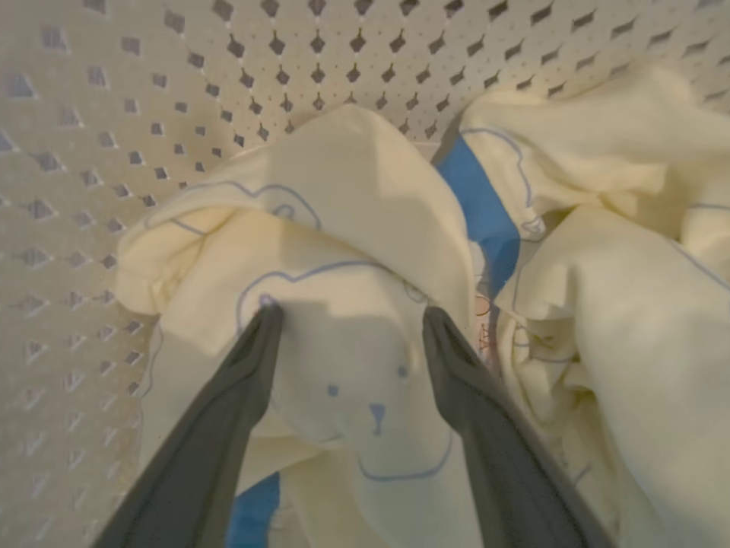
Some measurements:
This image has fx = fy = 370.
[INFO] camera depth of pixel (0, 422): 11.8 cm
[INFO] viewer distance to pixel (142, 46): 9.9 cm
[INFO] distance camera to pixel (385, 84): 12.4 cm
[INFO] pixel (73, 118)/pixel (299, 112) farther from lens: Pixel (299, 112)
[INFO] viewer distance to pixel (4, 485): 11.8 cm
